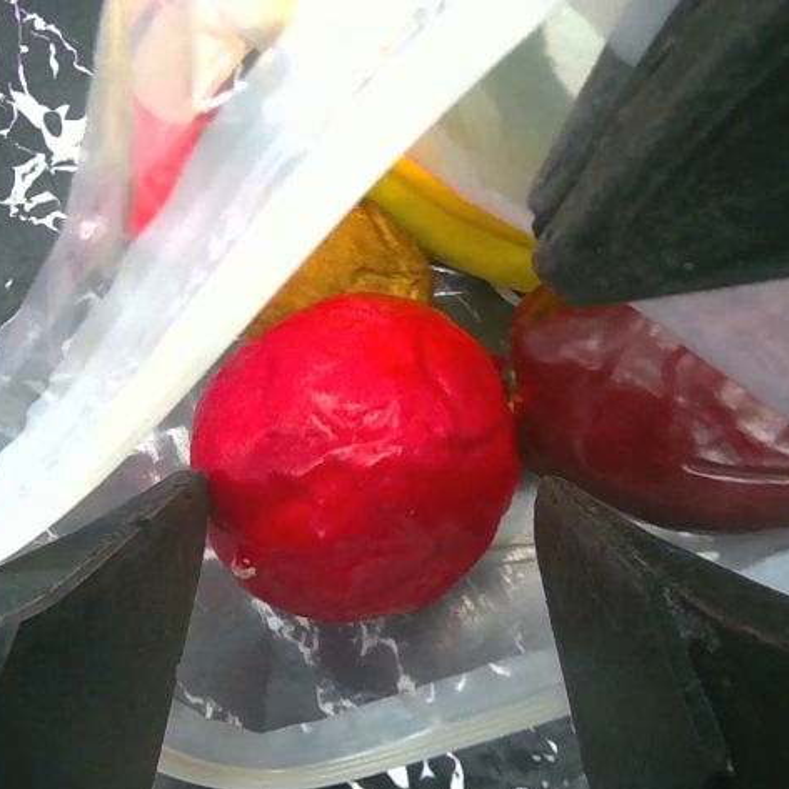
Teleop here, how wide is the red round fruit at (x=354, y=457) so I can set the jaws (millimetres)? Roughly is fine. 65 mm.
